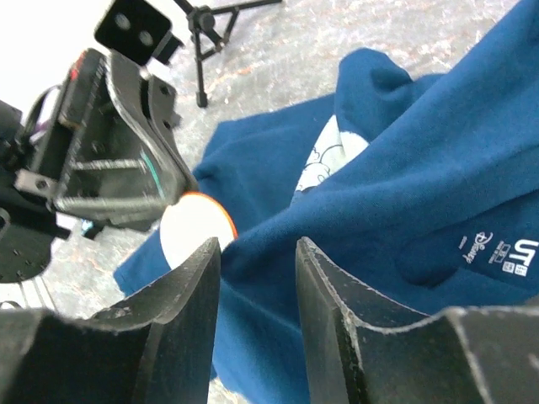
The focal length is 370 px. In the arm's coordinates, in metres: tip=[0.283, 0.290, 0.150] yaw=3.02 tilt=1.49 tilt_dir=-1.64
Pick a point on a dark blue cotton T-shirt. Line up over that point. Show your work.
Dark blue cotton T-shirt: pixel (428, 151)
Spot straight below the gripper: (262, 246)
Offset right in the image ≈ 0.066 m
Offset up in the image ≈ 0.059 m
Image right, in the arm's axes = (cos(yaw), sin(yaw)) = (cos(3.02), sin(3.02)) = (-0.993, 0.121)
Image up, in the arm's axes = (-sin(yaw), cos(yaw)) = (-0.121, -0.993)
Move = offset right · image right + offset up · image up = 0.066 · (-0.993, 0.121) + 0.059 · (-0.121, -0.993) = (-0.073, -0.051) m
New position = tip + move = (0.283, 0.290) + (-0.073, -0.051) = (0.210, 0.239) m
Distance to move = √((-0.073)² + (-0.051)²) = 0.089 m
Lined up before the move (within 0.02 m)? 0.089 ≥ 0.02, so no
